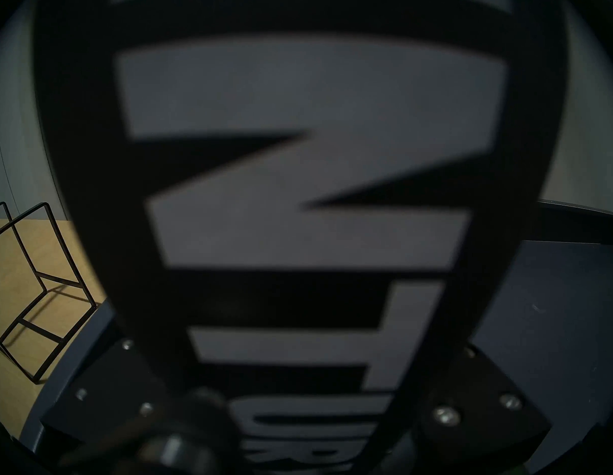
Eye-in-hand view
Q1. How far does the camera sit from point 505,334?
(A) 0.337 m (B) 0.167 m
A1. B

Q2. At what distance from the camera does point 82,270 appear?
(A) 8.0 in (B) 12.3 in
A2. B

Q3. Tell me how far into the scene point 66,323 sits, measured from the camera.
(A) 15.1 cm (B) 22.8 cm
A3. B

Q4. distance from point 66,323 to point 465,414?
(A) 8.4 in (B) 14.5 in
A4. B

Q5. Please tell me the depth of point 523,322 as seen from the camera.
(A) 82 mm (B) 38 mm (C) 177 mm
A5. C

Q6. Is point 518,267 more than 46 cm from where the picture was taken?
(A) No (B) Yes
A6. A

